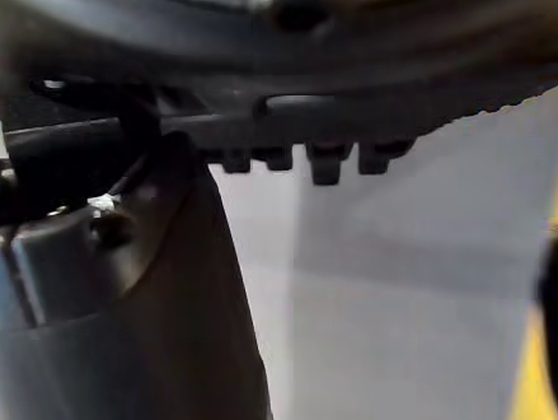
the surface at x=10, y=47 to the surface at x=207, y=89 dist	2.7cm
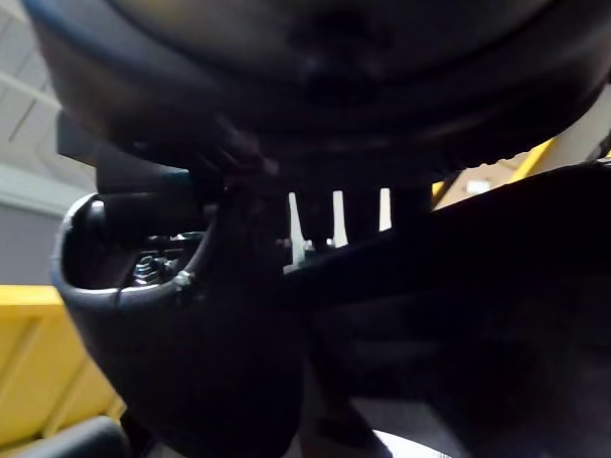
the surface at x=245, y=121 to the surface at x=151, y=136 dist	2.1cm
